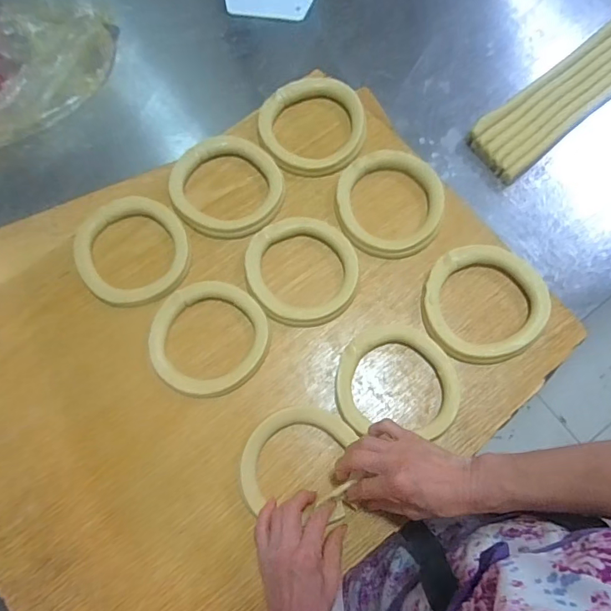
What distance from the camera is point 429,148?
0.67 m

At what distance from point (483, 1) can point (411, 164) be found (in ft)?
1.15

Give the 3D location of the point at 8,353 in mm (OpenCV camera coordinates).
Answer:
(-367, 66, 551)

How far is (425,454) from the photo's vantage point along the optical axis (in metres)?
0.41

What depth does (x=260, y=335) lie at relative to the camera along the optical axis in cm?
54.4

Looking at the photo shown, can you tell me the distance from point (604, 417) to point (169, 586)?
4.563ft

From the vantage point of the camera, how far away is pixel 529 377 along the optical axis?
1.681 ft

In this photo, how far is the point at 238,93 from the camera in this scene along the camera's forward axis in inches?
28.74

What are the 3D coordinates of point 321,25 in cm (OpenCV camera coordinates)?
(2.7, -41.8, 75.4)

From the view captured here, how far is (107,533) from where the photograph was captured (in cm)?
46.9

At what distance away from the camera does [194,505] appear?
47.6cm

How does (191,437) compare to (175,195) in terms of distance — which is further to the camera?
(175,195)

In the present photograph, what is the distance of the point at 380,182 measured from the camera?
0.62 metres

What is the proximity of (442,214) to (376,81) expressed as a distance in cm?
24.9

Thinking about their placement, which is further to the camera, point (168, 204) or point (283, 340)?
point (168, 204)

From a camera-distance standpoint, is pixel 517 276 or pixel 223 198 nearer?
pixel 517 276

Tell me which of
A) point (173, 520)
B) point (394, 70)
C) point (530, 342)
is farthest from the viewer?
point (394, 70)

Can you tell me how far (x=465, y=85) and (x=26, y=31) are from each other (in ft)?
2.06

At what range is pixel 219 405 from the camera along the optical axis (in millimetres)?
519

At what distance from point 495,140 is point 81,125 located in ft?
1.92

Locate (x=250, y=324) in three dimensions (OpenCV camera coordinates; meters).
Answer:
(-0.069, 0.030, 0.554)

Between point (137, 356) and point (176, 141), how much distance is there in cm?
33.4

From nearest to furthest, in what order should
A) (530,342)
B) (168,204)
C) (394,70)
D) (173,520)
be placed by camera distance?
(173,520)
(530,342)
(168,204)
(394,70)
